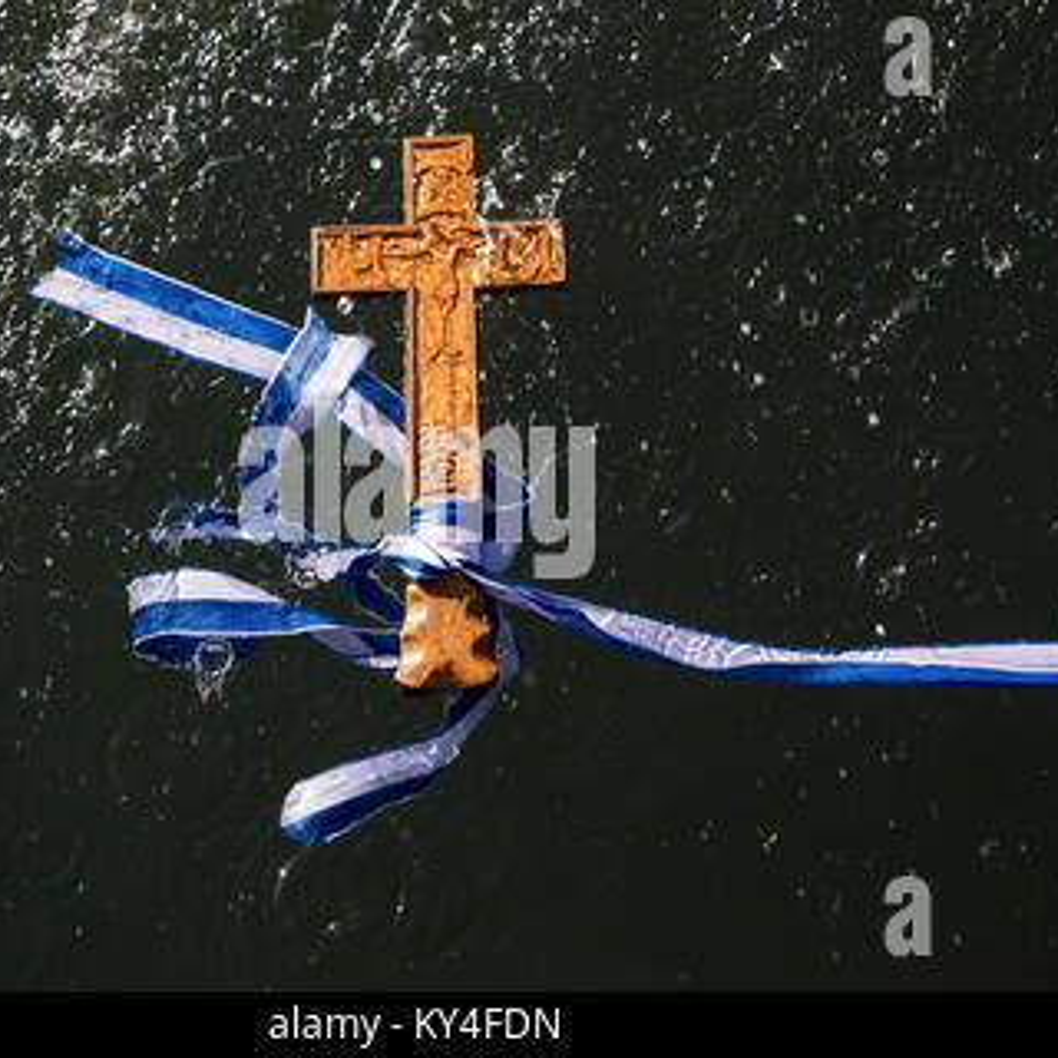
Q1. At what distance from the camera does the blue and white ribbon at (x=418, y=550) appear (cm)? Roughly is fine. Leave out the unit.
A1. 163

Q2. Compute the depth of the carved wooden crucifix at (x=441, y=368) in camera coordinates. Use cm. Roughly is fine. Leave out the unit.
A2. 166

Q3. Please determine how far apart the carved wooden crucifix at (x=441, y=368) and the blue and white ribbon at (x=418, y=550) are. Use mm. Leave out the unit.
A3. 98

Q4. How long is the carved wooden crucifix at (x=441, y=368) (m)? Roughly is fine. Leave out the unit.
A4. 0.27

